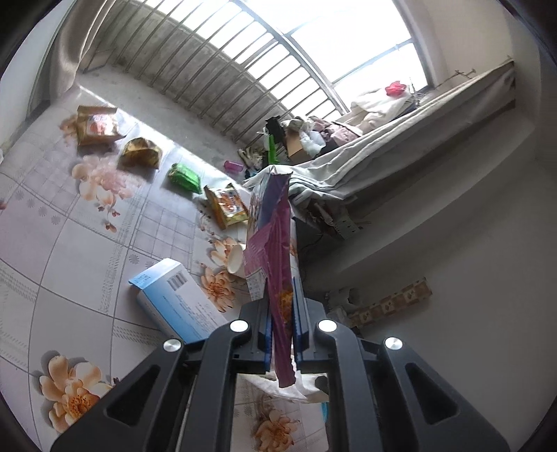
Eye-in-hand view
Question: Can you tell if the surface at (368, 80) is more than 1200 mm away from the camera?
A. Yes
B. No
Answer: A

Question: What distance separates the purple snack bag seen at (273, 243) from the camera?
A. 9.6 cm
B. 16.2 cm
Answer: A

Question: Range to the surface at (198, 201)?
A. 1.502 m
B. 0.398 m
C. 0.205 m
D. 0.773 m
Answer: B

